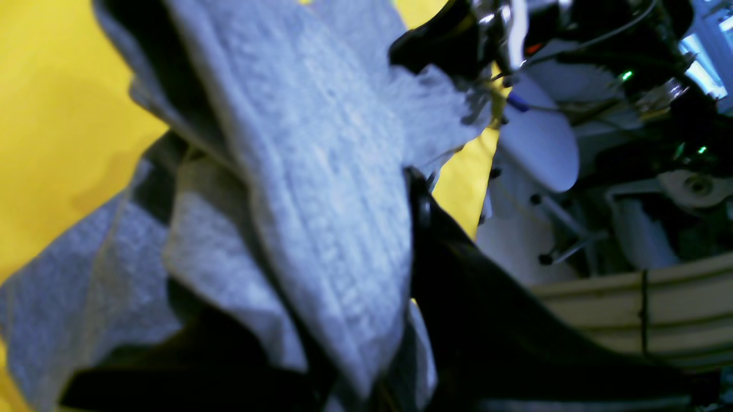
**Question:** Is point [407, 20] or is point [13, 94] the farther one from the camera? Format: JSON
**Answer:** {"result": "point [407, 20]"}

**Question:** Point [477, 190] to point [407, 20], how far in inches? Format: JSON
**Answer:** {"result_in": 8.5}

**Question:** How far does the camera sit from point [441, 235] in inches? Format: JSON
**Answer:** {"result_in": 3.4}

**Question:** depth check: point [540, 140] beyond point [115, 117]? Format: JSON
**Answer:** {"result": true}

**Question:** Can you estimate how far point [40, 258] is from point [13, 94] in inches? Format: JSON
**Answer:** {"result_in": 3.4}

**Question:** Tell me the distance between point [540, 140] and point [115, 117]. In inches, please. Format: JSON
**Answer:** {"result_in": 48.1}

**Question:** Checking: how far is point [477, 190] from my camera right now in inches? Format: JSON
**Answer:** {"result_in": 13.4}

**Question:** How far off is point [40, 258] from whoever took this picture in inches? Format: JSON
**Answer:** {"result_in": 5.0}

